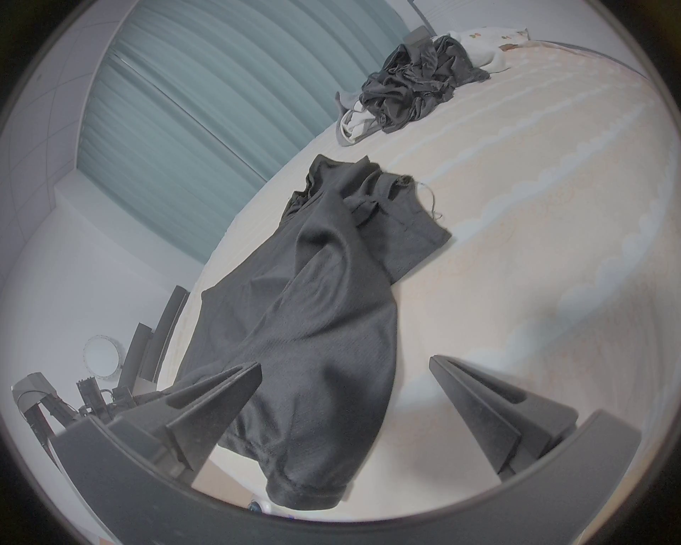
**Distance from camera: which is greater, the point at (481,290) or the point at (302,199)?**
point at (302,199)

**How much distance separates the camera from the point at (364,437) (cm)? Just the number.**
7.4

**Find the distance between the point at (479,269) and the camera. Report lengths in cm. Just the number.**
8.7

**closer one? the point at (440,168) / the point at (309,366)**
point at (309,366)

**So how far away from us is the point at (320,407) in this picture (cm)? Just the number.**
9.8

